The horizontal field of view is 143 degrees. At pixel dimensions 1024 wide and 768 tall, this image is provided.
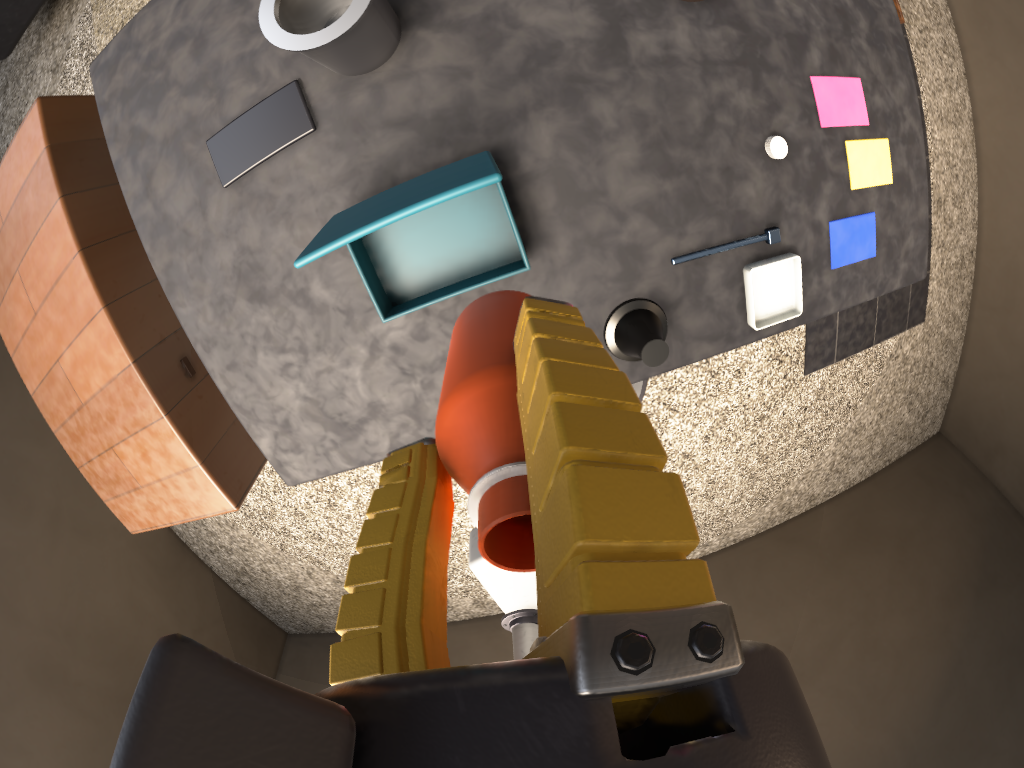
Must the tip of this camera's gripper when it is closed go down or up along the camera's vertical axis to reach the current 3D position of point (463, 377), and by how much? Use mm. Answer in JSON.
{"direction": "up", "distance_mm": 19}

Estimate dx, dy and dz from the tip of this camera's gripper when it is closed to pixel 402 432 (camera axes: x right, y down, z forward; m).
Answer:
(-0.164, 0.054, 0.447)

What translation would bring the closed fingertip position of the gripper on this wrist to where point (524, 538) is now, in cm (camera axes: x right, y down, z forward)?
(0.2, 2.8, -2.7)

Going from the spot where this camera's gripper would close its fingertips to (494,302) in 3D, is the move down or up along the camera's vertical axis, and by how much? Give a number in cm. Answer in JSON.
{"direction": "up", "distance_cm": 5.3}

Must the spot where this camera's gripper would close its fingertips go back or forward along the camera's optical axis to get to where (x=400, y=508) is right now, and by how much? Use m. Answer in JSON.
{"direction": "back", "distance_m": 0.026}

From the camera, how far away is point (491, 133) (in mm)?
398

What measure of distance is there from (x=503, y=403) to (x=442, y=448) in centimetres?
2.8

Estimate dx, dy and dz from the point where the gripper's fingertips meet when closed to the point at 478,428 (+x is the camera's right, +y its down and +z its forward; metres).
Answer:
(-0.012, -0.005, -0.025)

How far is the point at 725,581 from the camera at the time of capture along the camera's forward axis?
1920 mm

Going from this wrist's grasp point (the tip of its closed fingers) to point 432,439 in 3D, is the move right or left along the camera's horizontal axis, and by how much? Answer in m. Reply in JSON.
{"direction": "left", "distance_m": 0.030}

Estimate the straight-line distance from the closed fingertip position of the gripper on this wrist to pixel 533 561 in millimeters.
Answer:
47

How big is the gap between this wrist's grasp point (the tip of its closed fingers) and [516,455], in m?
0.032

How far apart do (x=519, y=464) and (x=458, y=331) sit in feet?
0.288

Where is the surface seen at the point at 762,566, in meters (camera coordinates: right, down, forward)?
(1.444, 1.052, 1.888)

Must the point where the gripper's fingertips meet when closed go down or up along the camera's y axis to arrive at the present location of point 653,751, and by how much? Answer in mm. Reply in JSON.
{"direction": "down", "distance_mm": 31}

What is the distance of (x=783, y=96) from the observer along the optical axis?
0.363m

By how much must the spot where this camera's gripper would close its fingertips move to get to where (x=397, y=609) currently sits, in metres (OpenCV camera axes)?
(-0.029, 0.035, -0.057)

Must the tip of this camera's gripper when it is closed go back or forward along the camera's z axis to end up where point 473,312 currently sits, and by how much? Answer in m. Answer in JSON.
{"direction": "forward", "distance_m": 0.038}

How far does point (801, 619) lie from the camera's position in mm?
1517

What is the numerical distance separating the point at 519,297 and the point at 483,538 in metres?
0.117
